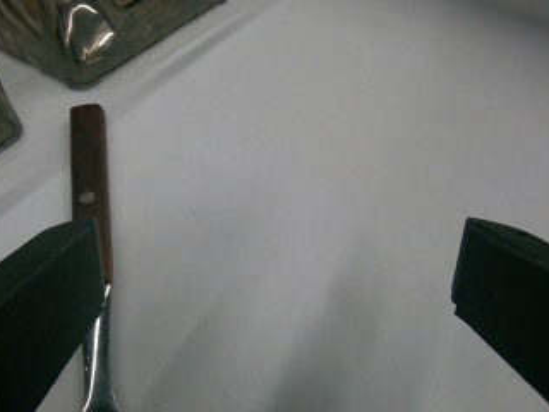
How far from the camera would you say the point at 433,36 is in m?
0.287

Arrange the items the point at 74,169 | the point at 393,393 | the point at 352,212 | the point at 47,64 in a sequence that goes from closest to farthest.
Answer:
the point at 393,393
the point at 74,169
the point at 352,212
the point at 47,64

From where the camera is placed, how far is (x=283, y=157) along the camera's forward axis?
0.189 m

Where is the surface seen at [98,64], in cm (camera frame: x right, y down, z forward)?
(-9.7, -7.8, 19.7)

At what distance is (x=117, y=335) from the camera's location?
0.125 metres

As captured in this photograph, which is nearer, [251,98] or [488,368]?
[488,368]

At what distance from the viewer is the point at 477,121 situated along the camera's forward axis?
0.229 m

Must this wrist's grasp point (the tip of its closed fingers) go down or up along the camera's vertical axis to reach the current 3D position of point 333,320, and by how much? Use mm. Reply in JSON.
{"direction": "down", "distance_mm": 35}

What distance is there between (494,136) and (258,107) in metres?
0.136

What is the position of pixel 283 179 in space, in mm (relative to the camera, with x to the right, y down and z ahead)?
(4, -13, 180)

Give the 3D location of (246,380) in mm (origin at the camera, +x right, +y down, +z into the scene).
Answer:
(-10, 58, 124)

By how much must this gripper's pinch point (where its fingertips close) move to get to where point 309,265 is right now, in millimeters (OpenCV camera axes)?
(14, 17, 40)

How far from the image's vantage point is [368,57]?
25.8 centimetres

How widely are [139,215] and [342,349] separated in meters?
0.097

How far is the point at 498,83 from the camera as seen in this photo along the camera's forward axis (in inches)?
10.14

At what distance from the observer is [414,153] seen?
0.670 ft

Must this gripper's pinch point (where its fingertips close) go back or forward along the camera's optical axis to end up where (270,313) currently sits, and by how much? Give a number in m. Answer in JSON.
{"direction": "forward", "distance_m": 0.025}

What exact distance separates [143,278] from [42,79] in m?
0.142

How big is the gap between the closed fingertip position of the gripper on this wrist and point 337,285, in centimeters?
5.0

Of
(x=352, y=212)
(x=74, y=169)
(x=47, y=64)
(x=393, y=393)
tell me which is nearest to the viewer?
(x=393, y=393)

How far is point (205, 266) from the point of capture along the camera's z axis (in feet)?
0.480

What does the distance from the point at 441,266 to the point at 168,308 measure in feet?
0.372

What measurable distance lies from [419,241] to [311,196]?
2.01 inches

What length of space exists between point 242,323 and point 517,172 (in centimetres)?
16.7

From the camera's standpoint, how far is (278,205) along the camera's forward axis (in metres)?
0.170

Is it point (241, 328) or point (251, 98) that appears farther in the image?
point (251, 98)
